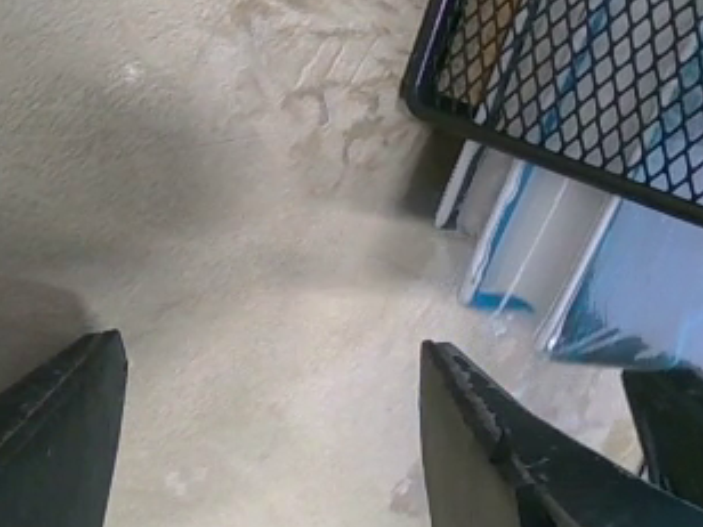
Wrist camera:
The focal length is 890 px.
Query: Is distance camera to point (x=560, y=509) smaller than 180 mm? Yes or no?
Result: Yes.
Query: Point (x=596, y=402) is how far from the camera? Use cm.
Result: About 36.4 cm.
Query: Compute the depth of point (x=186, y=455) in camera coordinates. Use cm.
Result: About 18.4 cm.
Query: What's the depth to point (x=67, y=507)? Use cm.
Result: About 11.4 cm.
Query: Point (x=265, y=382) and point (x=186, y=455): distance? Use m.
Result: About 0.023 m.
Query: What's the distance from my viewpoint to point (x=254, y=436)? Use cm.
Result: About 20.0 cm.
